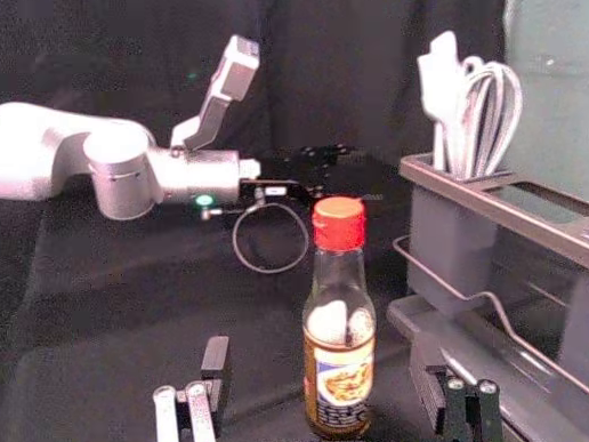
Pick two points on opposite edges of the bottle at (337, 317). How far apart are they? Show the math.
True size ≈ 4.4 cm
Opposite edges: (303, 317), (374, 317)
Size in pixels = 374 - 303 = 71 px
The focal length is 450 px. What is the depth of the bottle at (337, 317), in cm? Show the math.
Distance from the camera = focal length × true size / size in pixels = 450 × 4.4 / 71 = 27.9 cm
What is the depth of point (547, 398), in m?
0.330
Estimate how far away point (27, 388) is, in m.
0.368
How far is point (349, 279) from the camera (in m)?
0.269
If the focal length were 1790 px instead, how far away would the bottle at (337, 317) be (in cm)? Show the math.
Distance from the camera = focal length × true size / size in pixels = 1790 × 4.4 / 71 = 110.9 cm
